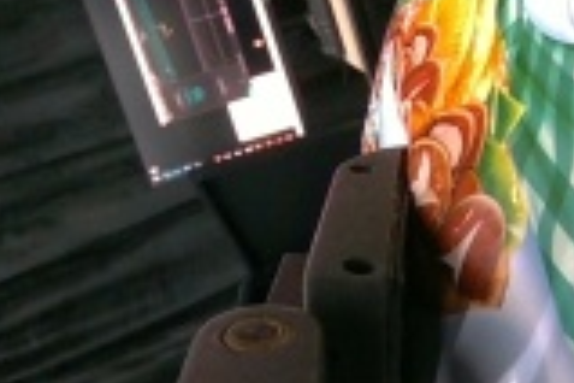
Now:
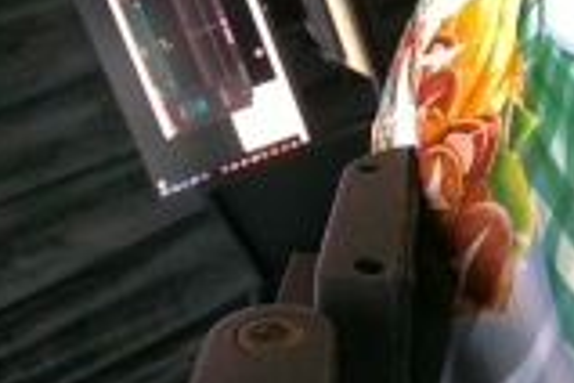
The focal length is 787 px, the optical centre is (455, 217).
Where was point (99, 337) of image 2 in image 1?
[85, 321]
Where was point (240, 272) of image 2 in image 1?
[230, 263]
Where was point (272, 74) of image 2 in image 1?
[270, 65]
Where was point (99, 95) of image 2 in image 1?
[96, 78]
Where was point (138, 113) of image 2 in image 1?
[134, 98]
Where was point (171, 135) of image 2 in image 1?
[166, 122]
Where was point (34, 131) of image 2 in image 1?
[30, 111]
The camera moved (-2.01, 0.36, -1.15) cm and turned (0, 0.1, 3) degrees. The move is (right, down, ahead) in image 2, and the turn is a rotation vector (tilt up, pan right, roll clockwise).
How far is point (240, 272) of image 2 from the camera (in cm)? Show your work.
In image 1: (230, 263)
Lens distortion: small
With the camera's turn undone = (230, 263) rotated by (0, -0.1, -3) degrees = (231, 275)
Parallax in x = 231 - 240 = -9 px, too small to triangulate
Depth ~ 212.9 cm
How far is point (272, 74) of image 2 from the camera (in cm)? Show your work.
In image 1: (270, 65)
Lens distortion: small
With the camera's turn undone = (270, 65) rotated by (0, -0.1, -3) degrees = (261, 75)
Parallax in x = 261 - 272 = -11 px
Pixels from centre = 261 - 455 = -194 px
Depth = (focal length * move right - pixels from centre * move ahead) / parallax = (787 * (-2.01) - (-194) * (-1.15)) / (-11) = (-1581.87 - 223.1) / (-11) = -1804.97 / (-11) = 164.1 cm
